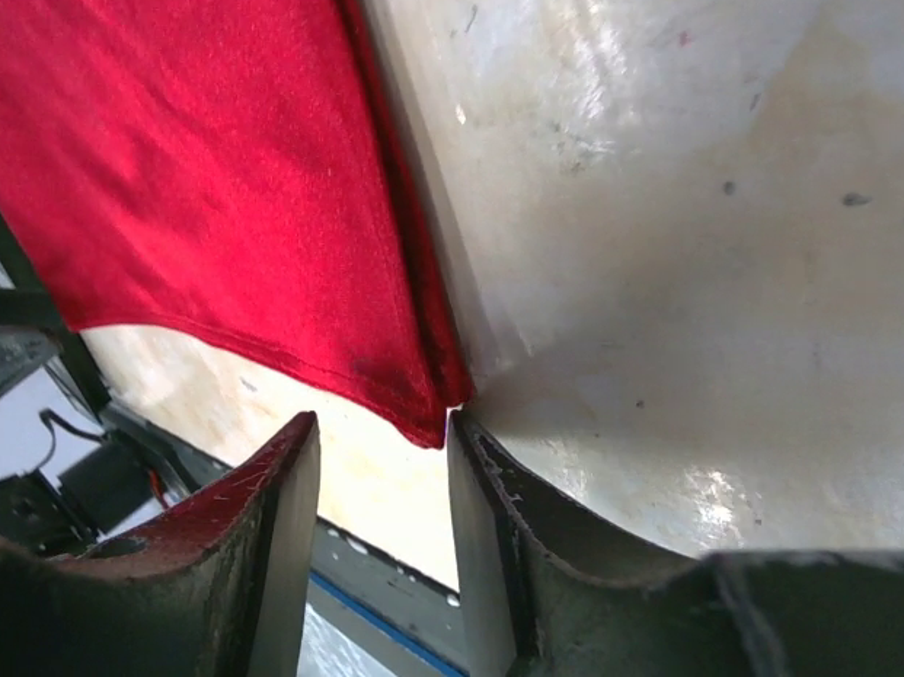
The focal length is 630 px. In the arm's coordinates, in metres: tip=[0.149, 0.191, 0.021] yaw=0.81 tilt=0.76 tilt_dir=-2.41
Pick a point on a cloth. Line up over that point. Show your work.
Cloth: at (157, 105)
Where the gripper would land: (397, 407)
Offset right in the picture ≈ -0.084 m
Offset up in the picture ≈ 0.047 m
Picture right, in the arm's axes = (cos(yaw), sin(yaw)) = (cos(0.81), sin(0.81)) = (0.689, 0.724)
Picture up, in the arm's axes = (-sin(yaw), cos(yaw)) = (-0.724, 0.689)
Move = offset right · picture right + offset up · picture up = -0.084 · (0.689, 0.724) + 0.047 · (-0.724, 0.689) = (-0.092, -0.028) m
Goal = tip + move = (0.149, 0.191) + (-0.092, -0.028) = (0.057, 0.163) m
Length of the move = √((-0.092)² + (-0.028)²) = 0.096 m
Lined up already (within 0.02 m)? 0.096 ≥ 0.02, so no
